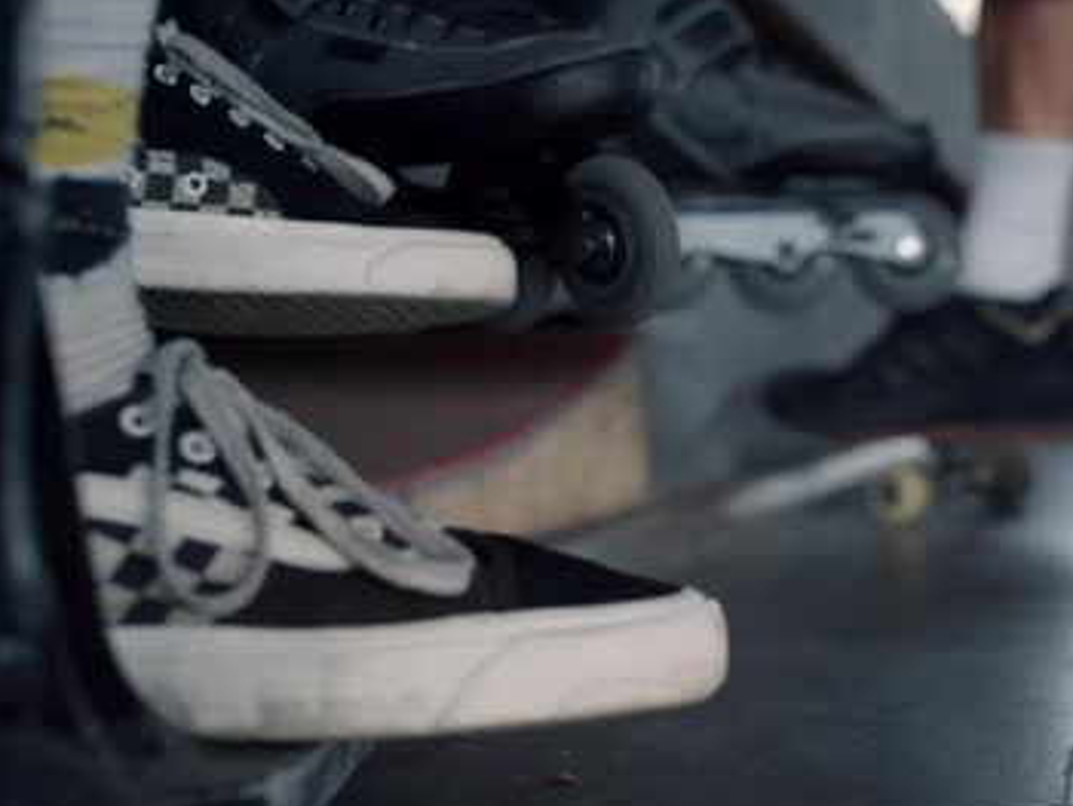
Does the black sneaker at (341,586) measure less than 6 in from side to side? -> Yes.
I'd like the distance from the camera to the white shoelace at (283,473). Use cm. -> ~142.2 cm.
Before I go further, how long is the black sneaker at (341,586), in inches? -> ~11.0 in.
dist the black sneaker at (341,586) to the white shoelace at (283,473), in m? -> ~0.057 m.
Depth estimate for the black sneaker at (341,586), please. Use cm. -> ~141.1 cm.
